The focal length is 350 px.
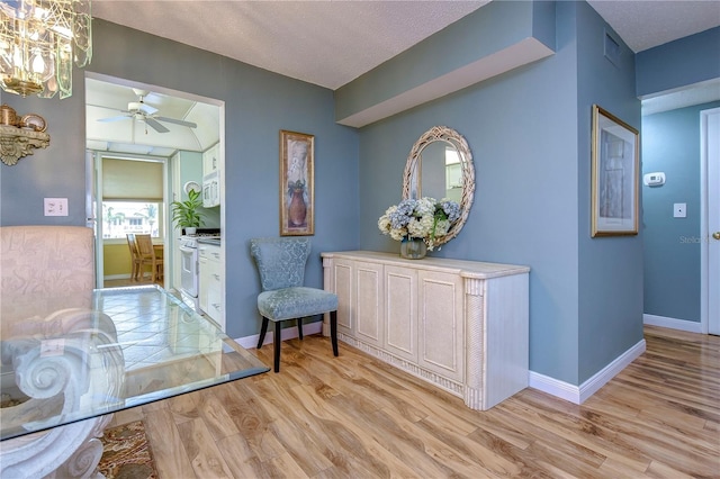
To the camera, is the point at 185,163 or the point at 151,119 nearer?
the point at 151,119

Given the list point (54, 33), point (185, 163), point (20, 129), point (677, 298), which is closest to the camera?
point (54, 33)

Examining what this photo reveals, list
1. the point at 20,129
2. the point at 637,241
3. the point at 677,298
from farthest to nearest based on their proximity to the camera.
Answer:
1. the point at 677,298
2. the point at 637,241
3. the point at 20,129

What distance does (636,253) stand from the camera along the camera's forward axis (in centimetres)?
279

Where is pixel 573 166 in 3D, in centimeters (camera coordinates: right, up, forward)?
(128, 43, 209)

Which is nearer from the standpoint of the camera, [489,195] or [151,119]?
[489,195]

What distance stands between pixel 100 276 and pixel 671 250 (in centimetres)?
720

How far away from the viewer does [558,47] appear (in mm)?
2137

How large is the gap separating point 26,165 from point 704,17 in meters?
4.43

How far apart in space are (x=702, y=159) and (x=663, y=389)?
8.03ft

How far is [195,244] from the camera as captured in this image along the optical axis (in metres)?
4.11

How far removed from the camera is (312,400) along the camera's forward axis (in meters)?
2.13

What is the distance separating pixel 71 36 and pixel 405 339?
2.57 metres

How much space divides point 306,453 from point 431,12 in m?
2.67

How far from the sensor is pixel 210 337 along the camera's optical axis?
1480 mm

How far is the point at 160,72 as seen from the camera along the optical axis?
2613 mm

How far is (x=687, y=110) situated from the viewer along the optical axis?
342cm

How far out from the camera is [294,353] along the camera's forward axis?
9.59ft

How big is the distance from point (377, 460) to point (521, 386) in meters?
1.18

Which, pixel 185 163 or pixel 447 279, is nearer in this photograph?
pixel 447 279

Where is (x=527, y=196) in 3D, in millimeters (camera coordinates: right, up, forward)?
(1111, 288, 2318)

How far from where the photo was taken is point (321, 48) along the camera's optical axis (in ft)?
9.05

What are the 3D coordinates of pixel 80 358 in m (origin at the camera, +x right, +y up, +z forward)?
(-0.98, -0.41, 1.22)
